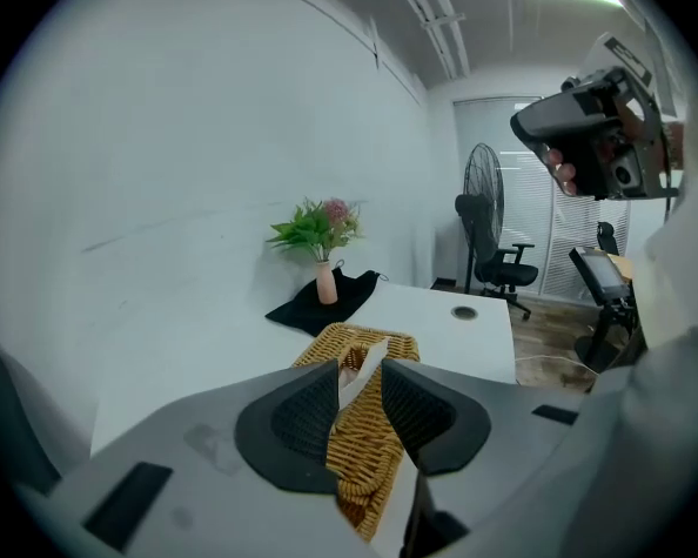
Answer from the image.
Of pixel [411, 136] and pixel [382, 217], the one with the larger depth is pixel [411, 136].
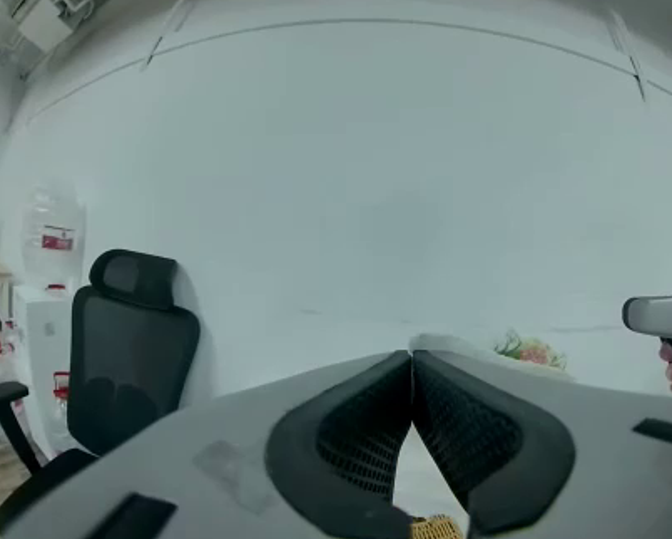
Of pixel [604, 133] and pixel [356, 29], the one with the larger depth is pixel [356, 29].
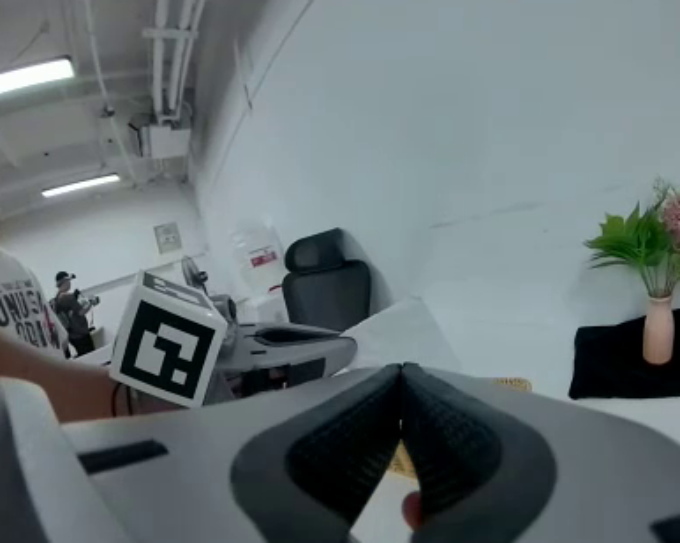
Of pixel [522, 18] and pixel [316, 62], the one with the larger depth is pixel [316, 62].
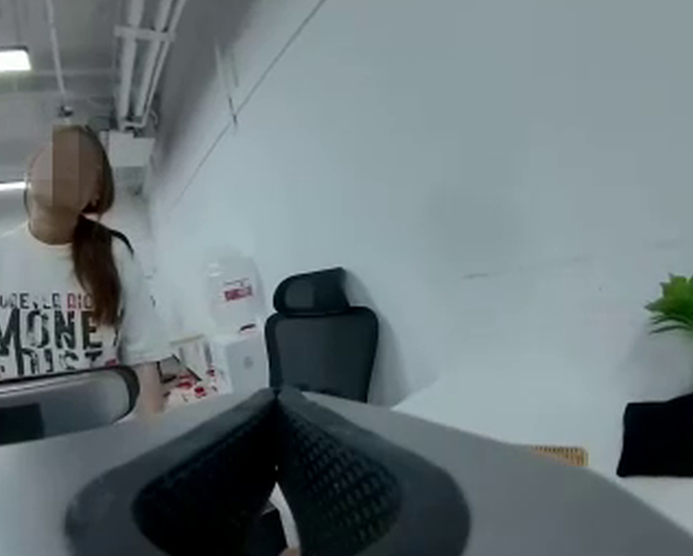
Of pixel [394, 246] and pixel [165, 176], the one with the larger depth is pixel [165, 176].
